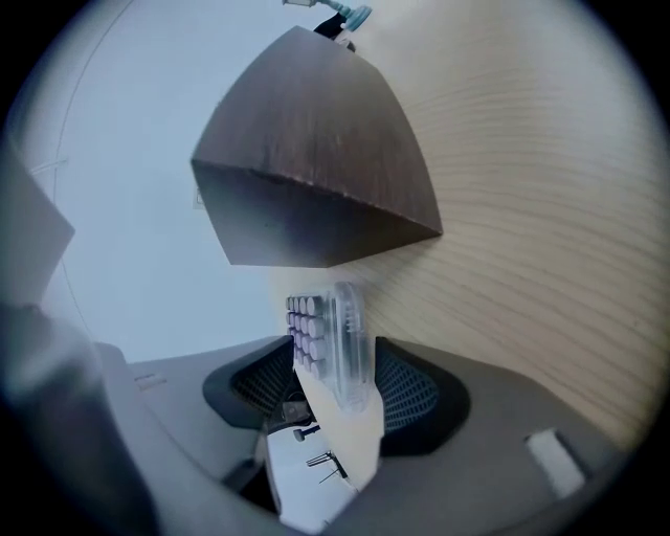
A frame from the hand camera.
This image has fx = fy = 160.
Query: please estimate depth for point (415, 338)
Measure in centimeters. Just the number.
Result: 9.8
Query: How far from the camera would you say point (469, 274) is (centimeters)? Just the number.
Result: 7.3
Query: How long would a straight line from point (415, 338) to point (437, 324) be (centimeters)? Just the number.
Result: 2.0
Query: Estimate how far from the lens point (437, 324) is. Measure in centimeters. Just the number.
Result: 8.7
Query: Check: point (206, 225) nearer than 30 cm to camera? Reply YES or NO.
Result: NO
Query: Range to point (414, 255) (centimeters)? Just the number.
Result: 10.3
